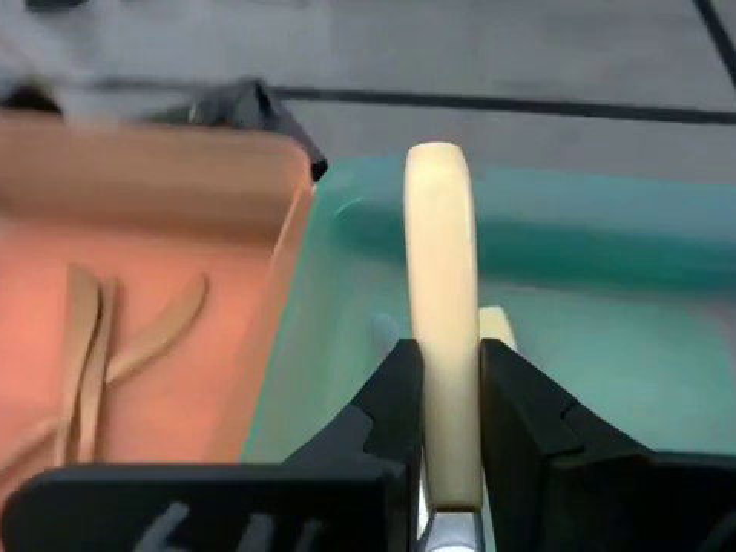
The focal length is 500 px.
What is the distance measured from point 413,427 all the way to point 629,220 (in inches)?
6.83

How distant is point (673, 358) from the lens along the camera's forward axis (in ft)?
0.72

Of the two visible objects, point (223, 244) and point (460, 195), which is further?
point (223, 244)

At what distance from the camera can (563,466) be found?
0.06 m

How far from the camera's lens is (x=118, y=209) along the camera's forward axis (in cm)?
25.7

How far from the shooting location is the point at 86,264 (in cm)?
26.8

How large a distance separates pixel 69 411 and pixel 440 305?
0.638 ft

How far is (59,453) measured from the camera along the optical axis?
8.23 inches

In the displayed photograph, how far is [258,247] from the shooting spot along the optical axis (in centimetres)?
26.2

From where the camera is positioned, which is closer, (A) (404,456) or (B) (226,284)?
(A) (404,456)

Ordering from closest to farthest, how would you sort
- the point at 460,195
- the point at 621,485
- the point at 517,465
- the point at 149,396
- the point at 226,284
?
the point at 621,485
the point at 517,465
the point at 460,195
the point at 149,396
the point at 226,284

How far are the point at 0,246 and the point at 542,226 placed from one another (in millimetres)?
274

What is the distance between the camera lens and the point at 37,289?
0.854 ft

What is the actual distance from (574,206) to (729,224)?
6.1 cm

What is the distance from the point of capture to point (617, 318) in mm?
233

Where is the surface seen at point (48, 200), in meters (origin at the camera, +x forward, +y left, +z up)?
(0.261, 0.162, 0.039)

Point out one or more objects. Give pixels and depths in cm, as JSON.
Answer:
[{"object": "pale yellow-handled utensil", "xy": [442, 276], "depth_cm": 9.8}]

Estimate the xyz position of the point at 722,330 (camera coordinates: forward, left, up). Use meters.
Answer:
(0.216, -0.162, -0.025)
